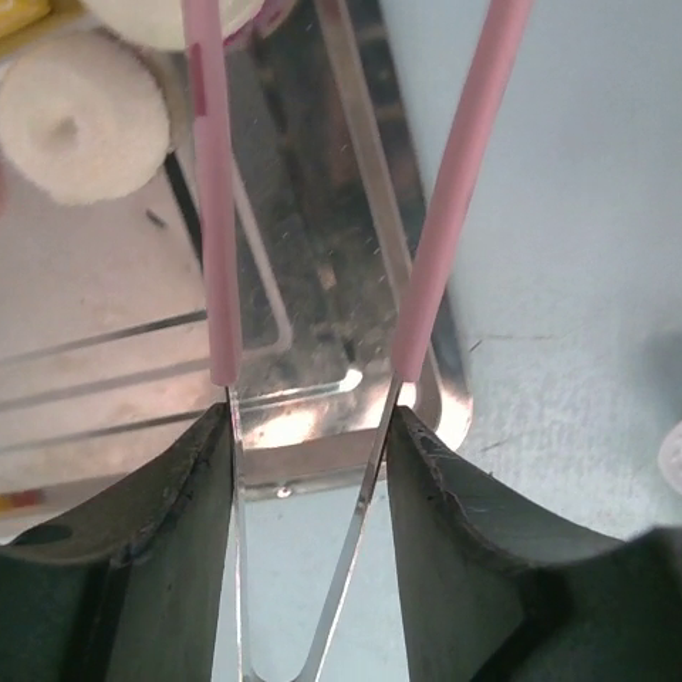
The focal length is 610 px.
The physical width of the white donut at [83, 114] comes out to 2 in.
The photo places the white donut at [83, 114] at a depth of 8 in.
